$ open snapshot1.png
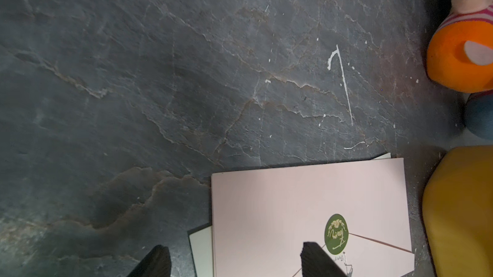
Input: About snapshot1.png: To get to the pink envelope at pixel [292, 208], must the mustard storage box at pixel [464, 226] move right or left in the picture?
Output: left
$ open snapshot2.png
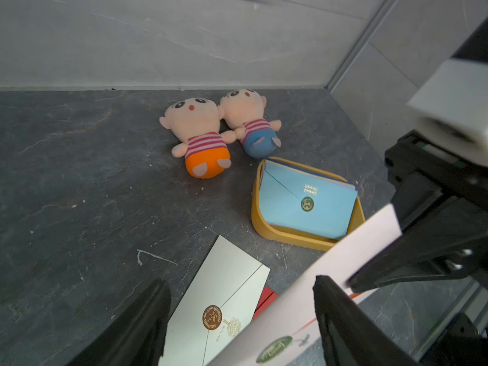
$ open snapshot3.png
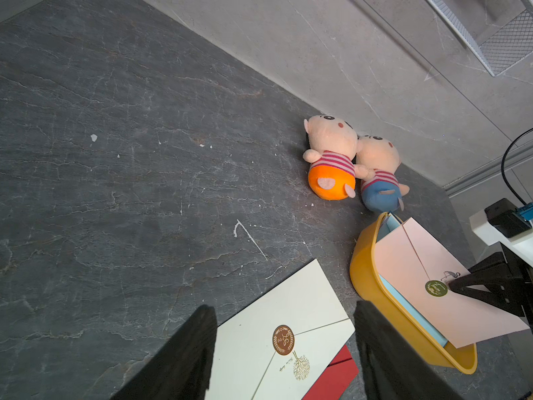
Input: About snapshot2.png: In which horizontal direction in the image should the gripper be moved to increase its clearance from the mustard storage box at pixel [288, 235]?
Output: left
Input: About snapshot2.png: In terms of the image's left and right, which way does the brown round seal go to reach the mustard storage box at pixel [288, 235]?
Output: right
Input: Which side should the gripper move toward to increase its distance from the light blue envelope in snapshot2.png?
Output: left
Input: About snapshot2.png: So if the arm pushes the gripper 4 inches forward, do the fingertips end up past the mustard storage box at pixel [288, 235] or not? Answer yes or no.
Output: no
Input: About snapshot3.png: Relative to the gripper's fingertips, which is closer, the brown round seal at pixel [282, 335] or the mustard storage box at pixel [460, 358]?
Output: brown round seal
